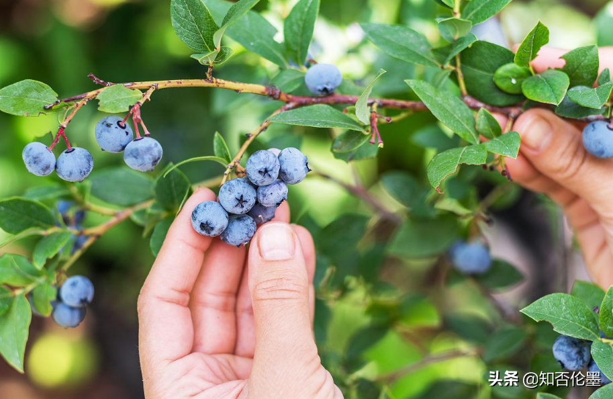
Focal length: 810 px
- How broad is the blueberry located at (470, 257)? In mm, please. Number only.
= 15
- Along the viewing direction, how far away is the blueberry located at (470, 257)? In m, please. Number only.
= 0.28
